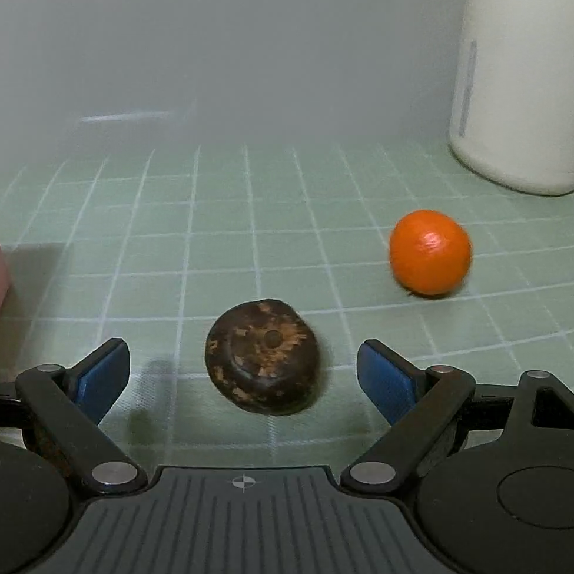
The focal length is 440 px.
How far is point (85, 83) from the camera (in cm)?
36.7
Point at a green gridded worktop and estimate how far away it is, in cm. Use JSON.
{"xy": [244, 210], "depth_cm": 27.2}
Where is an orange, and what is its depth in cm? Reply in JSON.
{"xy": [430, 250], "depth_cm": 18.0}
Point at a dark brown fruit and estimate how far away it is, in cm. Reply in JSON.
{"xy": [263, 372], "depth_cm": 14.3}
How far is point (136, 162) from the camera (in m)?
0.338
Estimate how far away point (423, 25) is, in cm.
33.8
